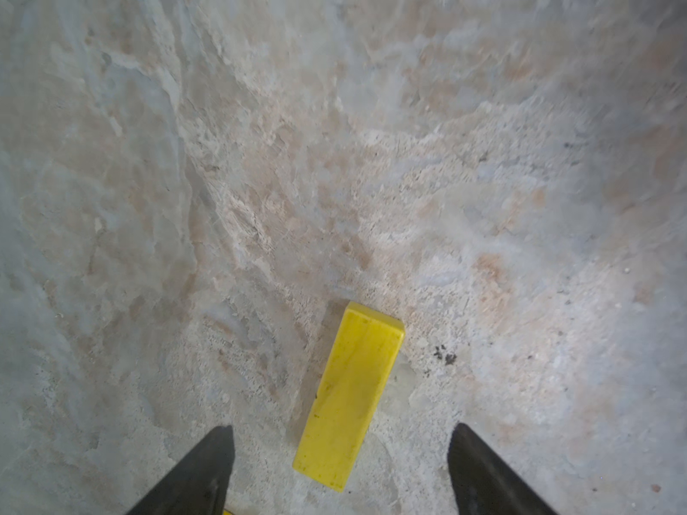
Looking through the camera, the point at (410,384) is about 138 millimeters away.
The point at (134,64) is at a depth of 139 millimeters.
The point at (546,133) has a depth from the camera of 117 millimeters.
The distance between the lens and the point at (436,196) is 126 millimeters.
